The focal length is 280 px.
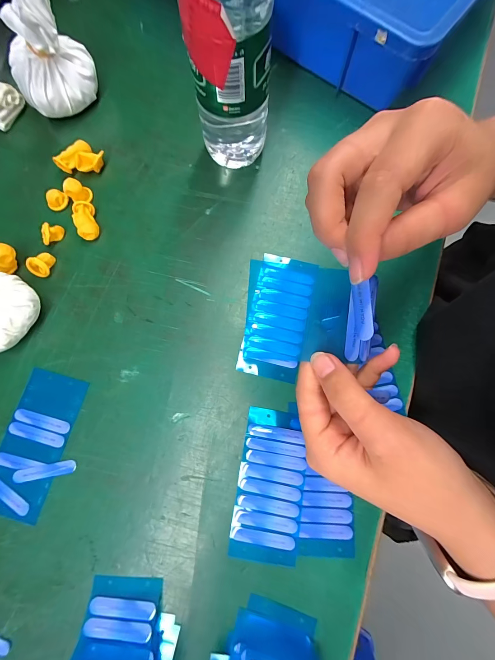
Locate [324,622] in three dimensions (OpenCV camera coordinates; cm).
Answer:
(6.0, 22.9, 22.1)

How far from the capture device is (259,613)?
0.729ft

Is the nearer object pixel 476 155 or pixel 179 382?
pixel 476 155

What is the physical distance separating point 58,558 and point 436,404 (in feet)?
1.095

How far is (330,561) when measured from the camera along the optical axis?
0.230 m

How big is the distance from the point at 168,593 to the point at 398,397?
0.823 ft

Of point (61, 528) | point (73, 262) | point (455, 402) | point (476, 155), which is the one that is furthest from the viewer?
point (73, 262)

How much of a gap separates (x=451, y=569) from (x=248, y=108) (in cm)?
34.5

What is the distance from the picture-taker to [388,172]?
0.117m

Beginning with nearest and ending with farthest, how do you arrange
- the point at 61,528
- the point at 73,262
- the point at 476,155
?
the point at 476,155
the point at 61,528
the point at 73,262

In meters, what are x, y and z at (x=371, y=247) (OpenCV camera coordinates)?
(0.055, -0.037, 0.125)

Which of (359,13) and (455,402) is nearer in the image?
(455,402)

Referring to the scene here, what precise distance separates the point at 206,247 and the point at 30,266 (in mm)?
169

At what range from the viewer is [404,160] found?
0.116m

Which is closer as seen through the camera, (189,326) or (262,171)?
(189,326)

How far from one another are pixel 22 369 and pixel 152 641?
24.5 cm

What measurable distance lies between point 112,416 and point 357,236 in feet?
0.807

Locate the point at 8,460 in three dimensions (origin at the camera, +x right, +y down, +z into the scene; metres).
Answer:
(-0.206, 0.113, 0.243)

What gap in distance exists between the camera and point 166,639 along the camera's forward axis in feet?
0.702

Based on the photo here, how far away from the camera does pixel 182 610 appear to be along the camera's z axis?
22.4 centimetres

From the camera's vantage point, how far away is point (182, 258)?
284 mm

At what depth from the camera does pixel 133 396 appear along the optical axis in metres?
0.258

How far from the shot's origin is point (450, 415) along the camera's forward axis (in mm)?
214
